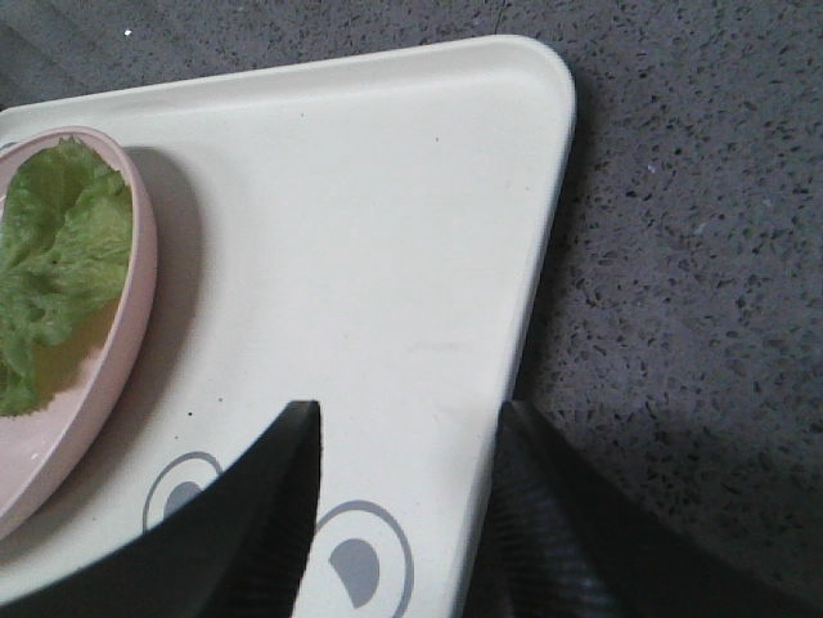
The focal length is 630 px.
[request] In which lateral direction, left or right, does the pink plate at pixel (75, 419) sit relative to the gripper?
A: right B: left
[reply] B
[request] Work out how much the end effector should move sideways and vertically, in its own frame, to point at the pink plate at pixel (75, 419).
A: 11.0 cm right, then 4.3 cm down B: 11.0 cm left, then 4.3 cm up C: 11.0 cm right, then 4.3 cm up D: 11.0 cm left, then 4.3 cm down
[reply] D
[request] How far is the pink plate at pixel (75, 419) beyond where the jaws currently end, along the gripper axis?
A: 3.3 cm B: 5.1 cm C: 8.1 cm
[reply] C
